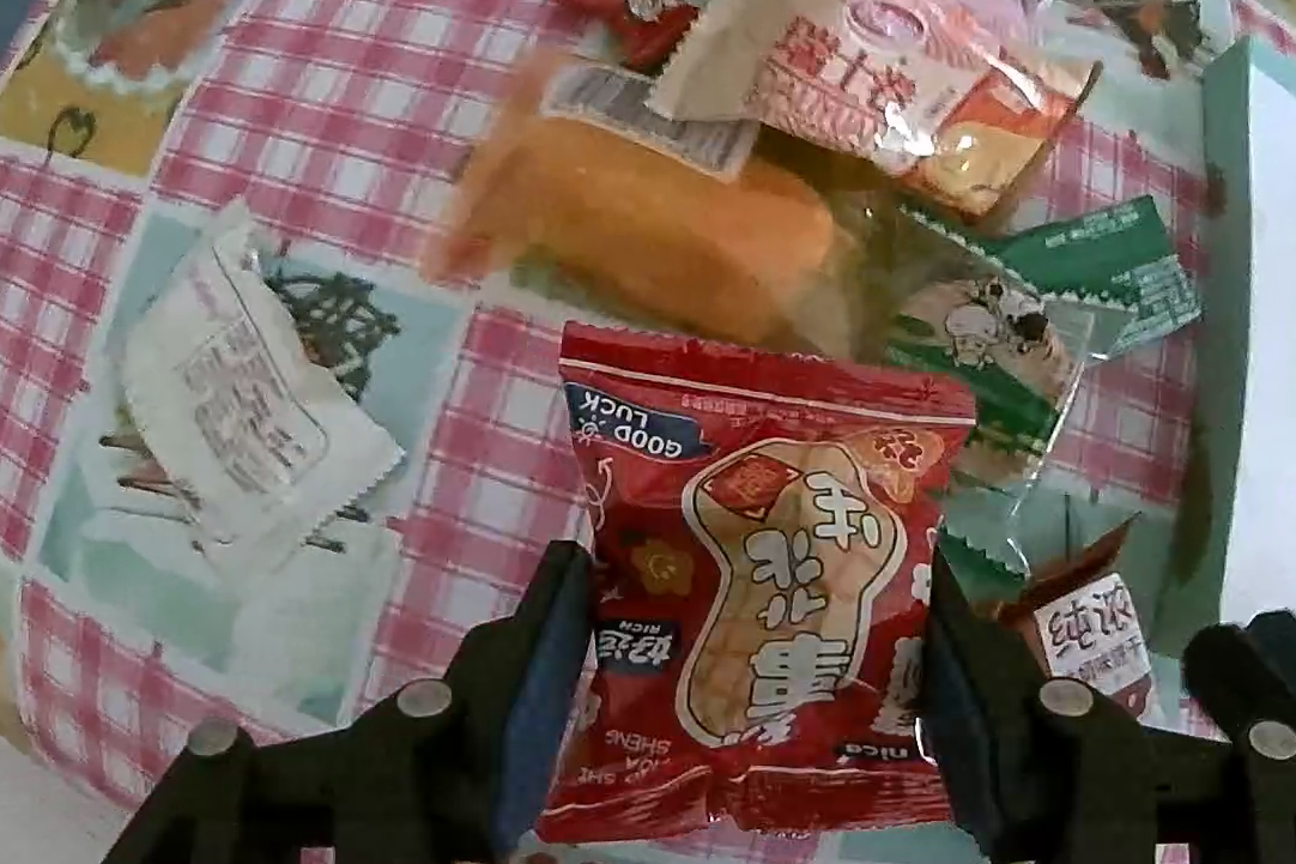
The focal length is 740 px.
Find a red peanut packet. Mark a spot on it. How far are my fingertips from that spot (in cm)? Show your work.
Where the fingertips would meet: at (734, 562), depth ≈ 13.1 cm
Red peanut packet: at (762, 496), depth ≈ 10.6 cm
Ahead = object depth − fingertip depth = 10.6 − 13.1 = -2.5 cm
Right of the fingertips ≈ 0.4 cm
Down from the fingertips ≈ -1.6 cm
Distance = √(ahead² + right² + down²) = √((-2.5)² + 0.4² + (-1.6)²) = 3.0 cm
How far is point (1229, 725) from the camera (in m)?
0.111
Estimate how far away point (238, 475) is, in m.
0.152
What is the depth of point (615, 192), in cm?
15.1
